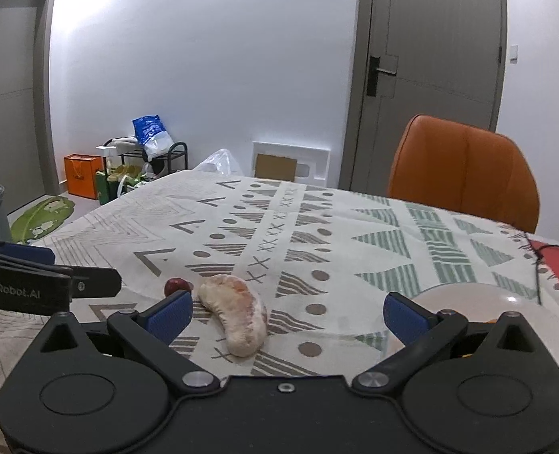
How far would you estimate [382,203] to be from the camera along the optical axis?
484 millimetres

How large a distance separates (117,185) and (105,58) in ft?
3.317

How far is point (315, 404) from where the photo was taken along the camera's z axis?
5.0 cm

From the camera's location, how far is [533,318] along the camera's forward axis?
0.623ft

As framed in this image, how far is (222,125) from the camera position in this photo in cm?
175.7

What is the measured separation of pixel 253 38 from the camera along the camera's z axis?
1.479 metres

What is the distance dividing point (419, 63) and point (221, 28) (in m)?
1.168

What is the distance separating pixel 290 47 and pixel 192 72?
639 millimetres

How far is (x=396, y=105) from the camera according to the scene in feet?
4.769

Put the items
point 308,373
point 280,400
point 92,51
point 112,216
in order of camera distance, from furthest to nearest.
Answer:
point 92,51 > point 112,216 > point 308,373 > point 280,400

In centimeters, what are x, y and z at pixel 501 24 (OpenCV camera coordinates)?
(126.2, -115.5, 104.1)

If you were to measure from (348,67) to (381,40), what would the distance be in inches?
9.66

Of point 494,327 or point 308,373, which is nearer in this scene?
point 494,327

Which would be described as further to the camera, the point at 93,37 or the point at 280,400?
the point at 93,37

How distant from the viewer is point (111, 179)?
6.117 ft

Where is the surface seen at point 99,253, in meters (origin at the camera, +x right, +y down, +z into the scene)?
(-0.206, 0.031, 0.296)

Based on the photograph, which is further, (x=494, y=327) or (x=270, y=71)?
(x=270, y=71)

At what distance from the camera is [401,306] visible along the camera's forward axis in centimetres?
11.0

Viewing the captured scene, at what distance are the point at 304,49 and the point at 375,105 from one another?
0.508 meters

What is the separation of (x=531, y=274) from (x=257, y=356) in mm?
381

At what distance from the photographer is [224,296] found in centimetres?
24.5

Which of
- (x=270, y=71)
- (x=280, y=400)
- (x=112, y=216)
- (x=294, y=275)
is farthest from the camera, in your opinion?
(x=270, y=71)

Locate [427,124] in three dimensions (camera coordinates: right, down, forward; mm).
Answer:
(379, -262, 668)
